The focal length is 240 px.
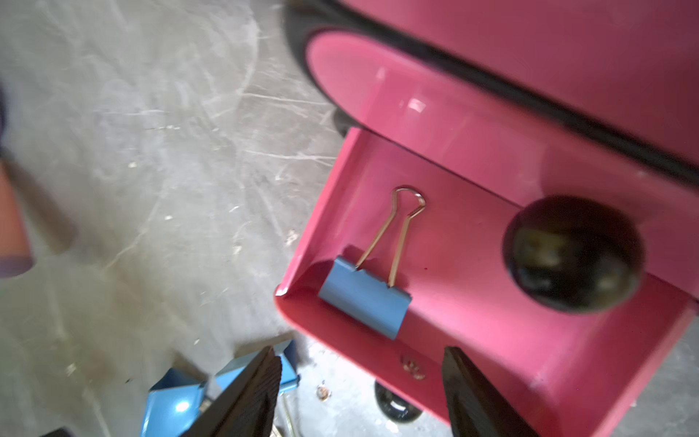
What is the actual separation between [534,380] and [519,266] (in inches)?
5.09

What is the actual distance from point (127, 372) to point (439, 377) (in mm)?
231

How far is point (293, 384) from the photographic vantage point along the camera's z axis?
161 millimetres

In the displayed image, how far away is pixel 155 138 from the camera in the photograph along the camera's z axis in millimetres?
189

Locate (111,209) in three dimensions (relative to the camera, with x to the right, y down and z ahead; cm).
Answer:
(-19.2, -0.7, 19.3)

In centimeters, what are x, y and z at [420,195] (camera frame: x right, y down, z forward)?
(4.0, -1.4, 15.3)

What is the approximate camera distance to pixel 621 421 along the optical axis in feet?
0.49

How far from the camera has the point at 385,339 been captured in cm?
15.4

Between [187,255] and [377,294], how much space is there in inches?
5.72

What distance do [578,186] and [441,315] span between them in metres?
0.12

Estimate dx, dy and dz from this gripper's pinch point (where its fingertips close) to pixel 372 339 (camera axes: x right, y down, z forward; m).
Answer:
(0.009, 0.017, 0.053)

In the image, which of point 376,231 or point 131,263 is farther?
point 131,263

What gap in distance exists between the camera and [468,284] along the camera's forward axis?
0.15m

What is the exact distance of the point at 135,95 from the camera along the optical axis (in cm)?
19.2

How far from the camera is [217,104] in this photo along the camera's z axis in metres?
0.18

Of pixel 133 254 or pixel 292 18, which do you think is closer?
pixel 292 18

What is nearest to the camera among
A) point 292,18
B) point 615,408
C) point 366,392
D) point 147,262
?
point 292,18

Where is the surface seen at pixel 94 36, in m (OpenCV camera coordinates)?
(-0.210, -0.136, 0.197)

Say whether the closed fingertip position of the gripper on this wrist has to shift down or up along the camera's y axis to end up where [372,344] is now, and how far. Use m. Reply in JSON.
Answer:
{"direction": "down", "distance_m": 0.018}

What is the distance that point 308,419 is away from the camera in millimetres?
173

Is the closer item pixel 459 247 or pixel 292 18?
pixel 292 18

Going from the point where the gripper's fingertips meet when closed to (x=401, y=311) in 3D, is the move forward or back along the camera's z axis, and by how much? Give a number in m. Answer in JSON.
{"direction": "forward", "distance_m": 0.053}

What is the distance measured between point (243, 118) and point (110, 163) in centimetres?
11.5

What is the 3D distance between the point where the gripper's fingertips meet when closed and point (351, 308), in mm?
54

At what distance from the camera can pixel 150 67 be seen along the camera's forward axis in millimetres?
190

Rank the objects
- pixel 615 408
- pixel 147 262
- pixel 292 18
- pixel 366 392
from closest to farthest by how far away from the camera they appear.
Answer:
1. pixel 292 18
2. pixel 615 408
3. pixel 366 392
4. pixel 147 262

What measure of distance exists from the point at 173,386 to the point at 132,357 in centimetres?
4.5
